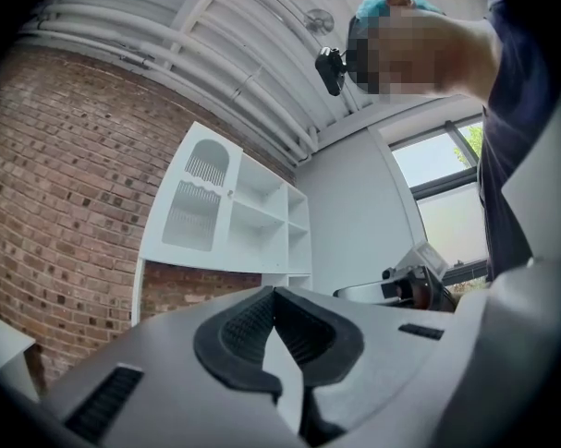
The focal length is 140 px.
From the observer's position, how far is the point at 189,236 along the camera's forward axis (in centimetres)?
64.4

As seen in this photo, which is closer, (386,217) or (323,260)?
(386,217)

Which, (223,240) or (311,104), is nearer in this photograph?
(223,240)

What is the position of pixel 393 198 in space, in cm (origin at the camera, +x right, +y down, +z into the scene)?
(94.9, -21.3, 99.1)

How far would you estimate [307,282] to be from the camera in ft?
3.198

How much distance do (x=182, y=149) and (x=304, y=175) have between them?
148.3 centimetres

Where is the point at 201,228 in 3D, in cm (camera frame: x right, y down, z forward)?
(-43.4, 2.7, 69.8)

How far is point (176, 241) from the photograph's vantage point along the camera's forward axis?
588 mm

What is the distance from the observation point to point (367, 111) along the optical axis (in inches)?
45.92

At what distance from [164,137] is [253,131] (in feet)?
2.794

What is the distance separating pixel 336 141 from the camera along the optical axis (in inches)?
60.05

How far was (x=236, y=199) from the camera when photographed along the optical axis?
2.109 ft

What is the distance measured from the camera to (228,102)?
2.978 ft

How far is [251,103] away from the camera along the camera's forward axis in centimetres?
94.0

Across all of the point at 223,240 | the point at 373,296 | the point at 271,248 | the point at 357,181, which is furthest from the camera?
the point at 357,181

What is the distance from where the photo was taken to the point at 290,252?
1128 mm

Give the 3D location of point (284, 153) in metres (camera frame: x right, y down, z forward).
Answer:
(0.047, -0.801, 1.486)

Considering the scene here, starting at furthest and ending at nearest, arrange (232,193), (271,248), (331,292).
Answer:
(331,292)
(271,248)
(232,193)

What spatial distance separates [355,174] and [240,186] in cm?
110.8

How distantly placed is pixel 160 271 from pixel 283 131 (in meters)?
1.471

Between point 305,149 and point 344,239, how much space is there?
3.651 feet

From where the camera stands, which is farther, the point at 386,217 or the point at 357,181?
the point at 357,181

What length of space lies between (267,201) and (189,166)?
652mm
